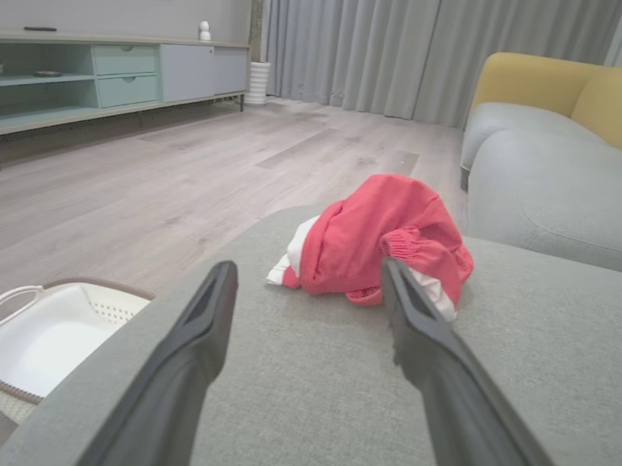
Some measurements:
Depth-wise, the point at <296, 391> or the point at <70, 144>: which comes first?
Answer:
The point at <296, 391> and the point at <70, 144> differ in depth, and the closer of them is the point at <296, 391>.
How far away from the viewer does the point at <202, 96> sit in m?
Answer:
The estimated depth of the point at <202, 96> from the camera is 2.53 m.
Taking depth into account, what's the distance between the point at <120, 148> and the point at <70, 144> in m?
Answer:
distance from the point at <120, 148> to the point at <70, 144> is roughly 0.26 m
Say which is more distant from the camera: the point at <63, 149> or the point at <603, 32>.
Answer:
Given the point at <63, 149> and the point at <603, 32>, the farther one from the lens is the point at <603, 32>.
